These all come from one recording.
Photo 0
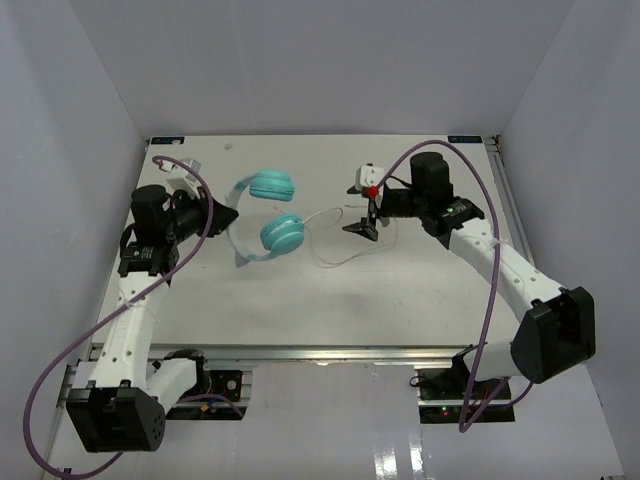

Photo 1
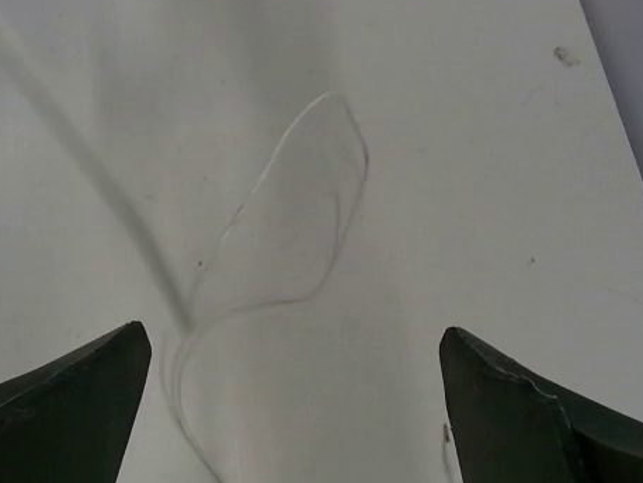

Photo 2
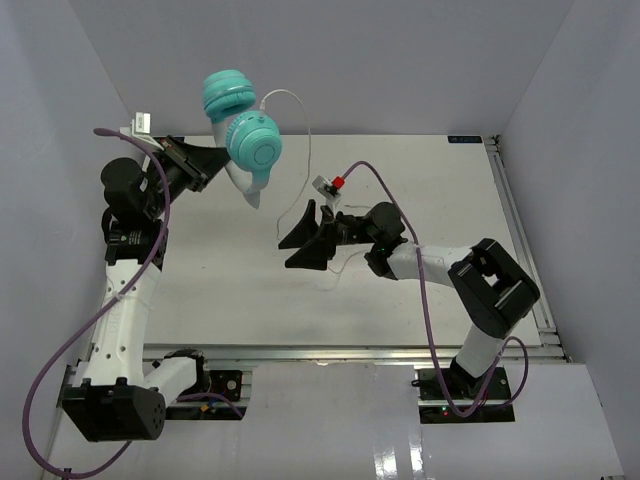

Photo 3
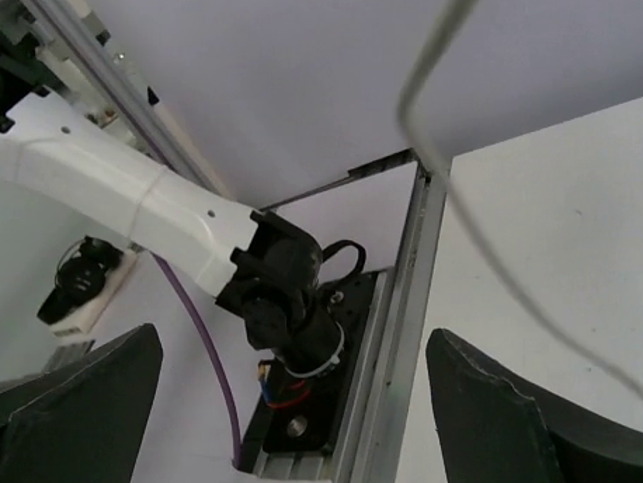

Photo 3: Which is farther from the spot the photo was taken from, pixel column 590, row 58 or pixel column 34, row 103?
pixel column 590, row 58
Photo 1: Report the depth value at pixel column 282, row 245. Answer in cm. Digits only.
43
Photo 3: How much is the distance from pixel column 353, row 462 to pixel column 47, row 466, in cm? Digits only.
38
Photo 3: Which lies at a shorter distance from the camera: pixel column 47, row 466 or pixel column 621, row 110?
pixel column 47, row 466
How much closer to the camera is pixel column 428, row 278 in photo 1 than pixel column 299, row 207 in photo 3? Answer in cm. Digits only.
33
